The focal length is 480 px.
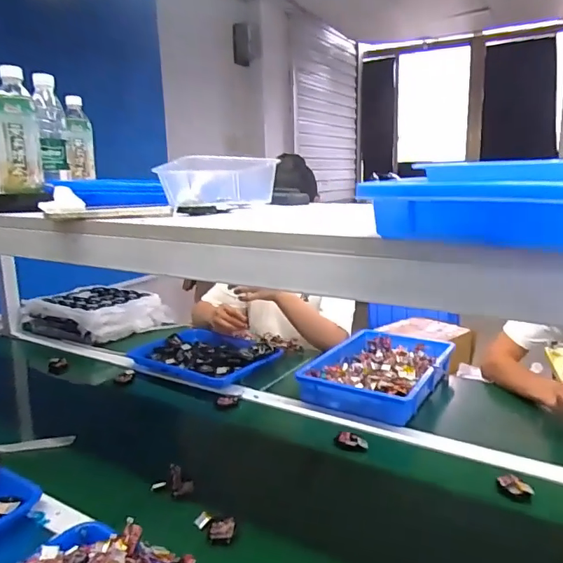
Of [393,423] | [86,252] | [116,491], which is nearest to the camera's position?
[86,252]

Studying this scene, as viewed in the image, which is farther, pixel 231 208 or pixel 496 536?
pixel 496 536

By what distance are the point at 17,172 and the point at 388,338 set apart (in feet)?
2.852

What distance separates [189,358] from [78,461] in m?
0.370

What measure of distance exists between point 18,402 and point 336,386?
1045 millimetres

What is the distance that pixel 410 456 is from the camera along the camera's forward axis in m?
0.775

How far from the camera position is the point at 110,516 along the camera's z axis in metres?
0.660

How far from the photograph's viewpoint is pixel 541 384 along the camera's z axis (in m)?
0.918

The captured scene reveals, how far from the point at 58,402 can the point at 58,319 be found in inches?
14.57

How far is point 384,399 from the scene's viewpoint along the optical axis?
0.890m

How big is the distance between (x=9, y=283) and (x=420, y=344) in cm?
111.5

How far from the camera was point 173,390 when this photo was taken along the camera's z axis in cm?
102.9

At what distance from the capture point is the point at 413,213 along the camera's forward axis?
13.56 inches

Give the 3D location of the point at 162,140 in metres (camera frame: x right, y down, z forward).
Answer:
(-0.624, -0.740, 2.508)

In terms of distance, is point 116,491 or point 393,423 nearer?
point 116,491

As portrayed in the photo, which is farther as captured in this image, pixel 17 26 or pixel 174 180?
pixel 17 26

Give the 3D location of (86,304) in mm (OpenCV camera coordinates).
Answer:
(-552, 65, 1384)

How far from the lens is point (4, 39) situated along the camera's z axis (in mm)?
1314

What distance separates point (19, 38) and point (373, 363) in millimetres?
1347

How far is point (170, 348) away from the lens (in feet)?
3.814

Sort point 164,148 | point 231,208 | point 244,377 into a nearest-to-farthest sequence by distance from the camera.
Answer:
point 231,208
point 244,377
point 164,148

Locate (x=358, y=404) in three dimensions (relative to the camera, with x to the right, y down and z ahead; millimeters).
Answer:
(147, 233, 915)

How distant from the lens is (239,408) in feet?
3.200
